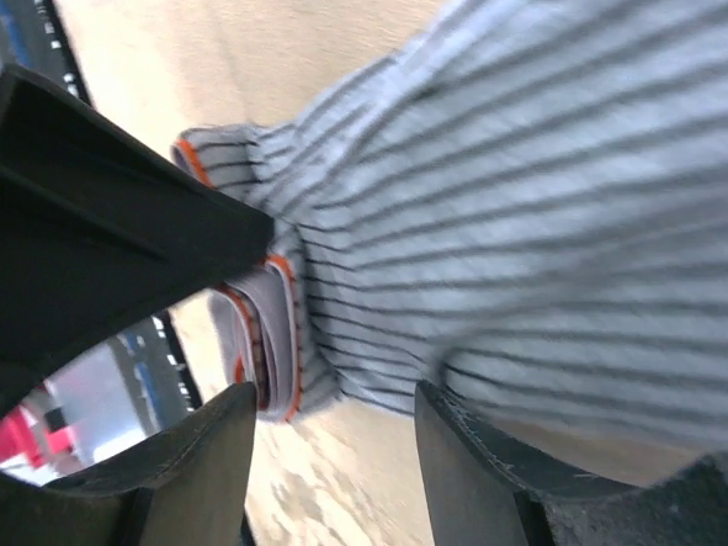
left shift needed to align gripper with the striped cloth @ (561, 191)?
No.

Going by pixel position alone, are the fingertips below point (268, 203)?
Yes.

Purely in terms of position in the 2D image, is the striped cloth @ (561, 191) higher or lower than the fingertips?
Higher.

